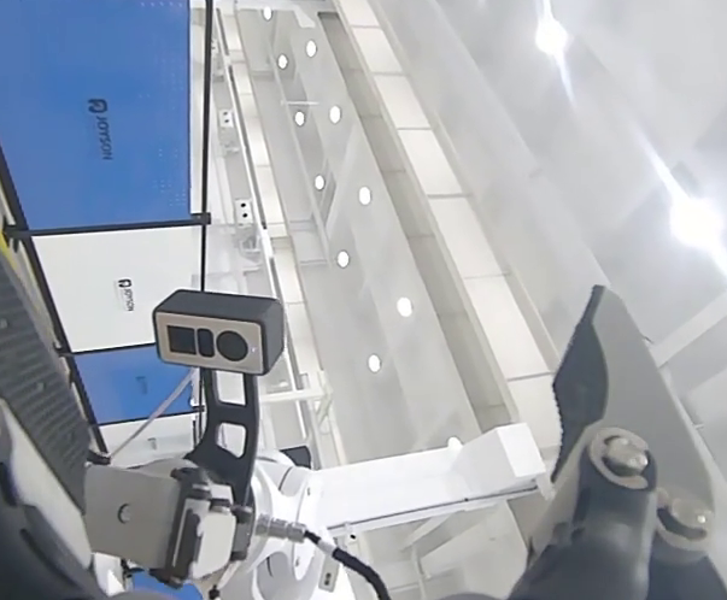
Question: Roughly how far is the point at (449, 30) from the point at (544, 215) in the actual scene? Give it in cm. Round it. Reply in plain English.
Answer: They're about 234 cm apart.

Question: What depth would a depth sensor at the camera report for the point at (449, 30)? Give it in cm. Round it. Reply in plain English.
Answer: About 621 cm.

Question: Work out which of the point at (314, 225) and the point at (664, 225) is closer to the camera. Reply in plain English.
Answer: That would be the point at (664, 225).

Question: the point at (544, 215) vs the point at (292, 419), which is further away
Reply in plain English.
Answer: The farther one is the point at (292, 419).

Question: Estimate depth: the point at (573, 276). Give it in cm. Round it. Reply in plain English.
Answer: Maybe 545 cm.

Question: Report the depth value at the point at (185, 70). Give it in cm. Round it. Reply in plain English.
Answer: Somewhere near 249 cm.

